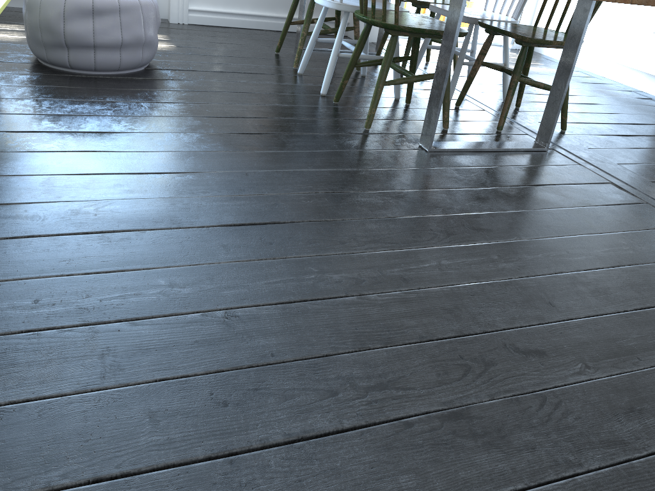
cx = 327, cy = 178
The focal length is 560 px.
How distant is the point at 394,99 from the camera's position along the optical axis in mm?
2904

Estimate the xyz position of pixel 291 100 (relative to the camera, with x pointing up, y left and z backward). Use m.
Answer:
(0.37, 0.17, -2.64)

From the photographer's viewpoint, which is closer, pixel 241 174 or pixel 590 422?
pixel 590 422

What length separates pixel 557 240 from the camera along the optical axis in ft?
5.58

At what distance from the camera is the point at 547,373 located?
1152mm

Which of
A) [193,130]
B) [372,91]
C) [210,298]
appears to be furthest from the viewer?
[372,91]

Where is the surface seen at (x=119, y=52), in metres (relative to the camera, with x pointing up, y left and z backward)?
(0.58, 0.95, -2.57)

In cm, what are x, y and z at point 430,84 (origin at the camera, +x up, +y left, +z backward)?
(56, -61, -333)

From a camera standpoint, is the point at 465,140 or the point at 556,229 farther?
the point at 465,140

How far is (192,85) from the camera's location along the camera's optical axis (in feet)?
8.61

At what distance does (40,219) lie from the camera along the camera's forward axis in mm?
1403

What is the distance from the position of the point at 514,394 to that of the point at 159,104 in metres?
1.78

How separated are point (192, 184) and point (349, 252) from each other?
548mm

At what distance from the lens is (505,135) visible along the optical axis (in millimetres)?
2606

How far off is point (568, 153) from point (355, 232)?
1.36 m

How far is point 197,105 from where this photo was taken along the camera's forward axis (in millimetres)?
2383

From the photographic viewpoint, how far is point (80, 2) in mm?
2417

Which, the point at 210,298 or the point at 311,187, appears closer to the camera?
the point at 210,298

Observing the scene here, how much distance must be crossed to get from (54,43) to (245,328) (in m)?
1.91

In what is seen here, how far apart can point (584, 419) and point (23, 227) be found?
4.25 ft

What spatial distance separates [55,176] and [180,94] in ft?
3.11

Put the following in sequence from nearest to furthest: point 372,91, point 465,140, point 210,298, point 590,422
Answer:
point 590,422, point 210,298, point 465,140, point 372,91

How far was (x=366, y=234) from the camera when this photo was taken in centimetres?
157
